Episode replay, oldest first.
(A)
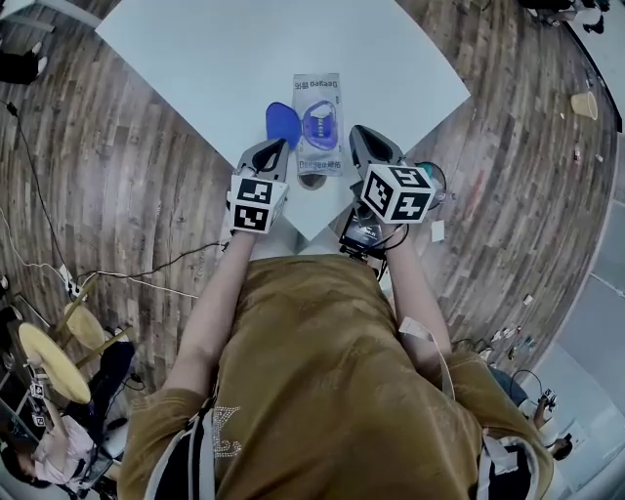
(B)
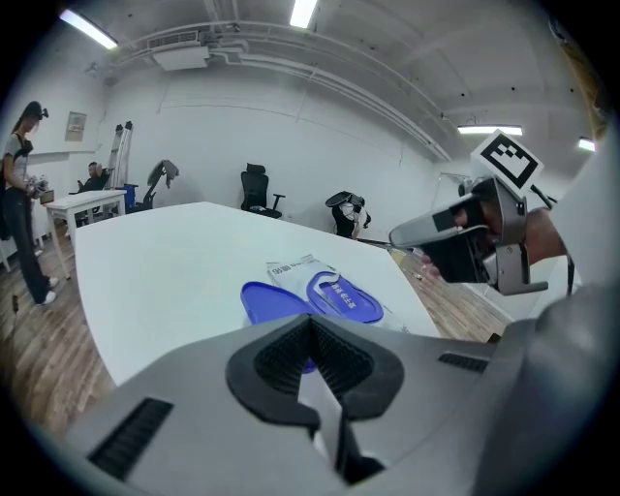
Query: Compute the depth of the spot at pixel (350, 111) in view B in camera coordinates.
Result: 2.24m
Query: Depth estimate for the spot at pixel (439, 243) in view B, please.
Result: 0.13m
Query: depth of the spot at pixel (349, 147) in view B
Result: 2.55m
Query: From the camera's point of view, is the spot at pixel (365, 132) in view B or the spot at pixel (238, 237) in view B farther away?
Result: the spot at pixel (365, 132) in view B
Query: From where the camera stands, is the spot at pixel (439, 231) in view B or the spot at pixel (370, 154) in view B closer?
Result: the spot at pixel (439, 231) in view B
